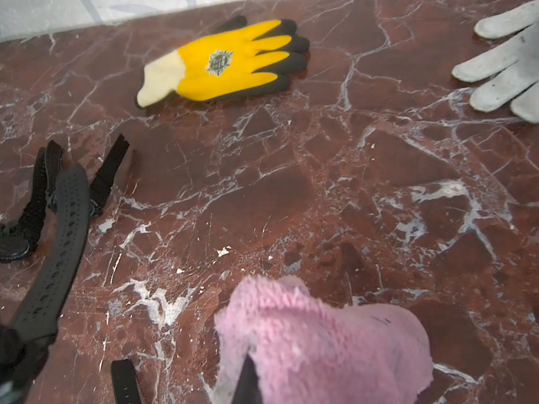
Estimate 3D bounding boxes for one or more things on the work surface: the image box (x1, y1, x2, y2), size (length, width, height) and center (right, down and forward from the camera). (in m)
1. black watch strap: [90, 134, 129, 218]; [0.098, 0.014, 0.033]; [-0.197, -0.033, 0.384] m

